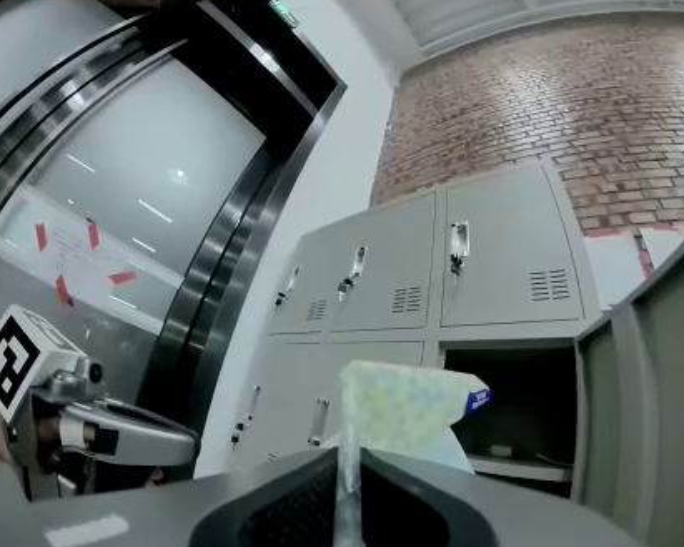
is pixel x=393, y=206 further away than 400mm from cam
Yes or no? yes
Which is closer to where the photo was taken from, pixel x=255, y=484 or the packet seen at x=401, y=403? The nearer one is pixel x=255, y=484.
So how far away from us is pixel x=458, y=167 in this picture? Close to 1333mm.
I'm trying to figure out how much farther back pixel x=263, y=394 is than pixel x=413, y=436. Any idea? 574mm.
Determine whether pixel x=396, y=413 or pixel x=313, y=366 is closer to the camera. Closer: pixel x=396, y=413
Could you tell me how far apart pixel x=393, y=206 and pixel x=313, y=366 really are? Best guess: 530mm.
